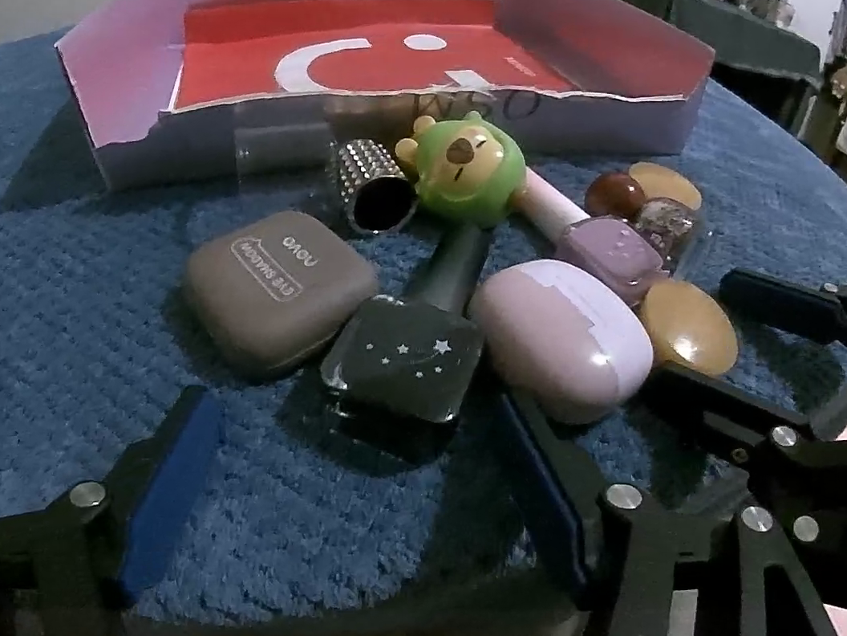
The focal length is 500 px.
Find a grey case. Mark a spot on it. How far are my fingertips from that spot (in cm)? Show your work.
Where the fingertips would meet: pixel (351, 397), depth ≈ 13.1 cm
Grey case: pixel (269, 289), depth ≈ 13.3 cm
Ahead = object depth − fingertip depth = 13.3 − 13.1 = 0.2 cm
Right of the fingertips ≈ -2.2 cm
Down from the fingertips ≈ -2.9 cm
Total distance = √(ahead² + right² + down²) = √(0.2² + (-2.2)² + (-2.9)²) = 3.6 cm
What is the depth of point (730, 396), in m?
0.101
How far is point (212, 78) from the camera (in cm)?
29.1
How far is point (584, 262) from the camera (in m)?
0.150
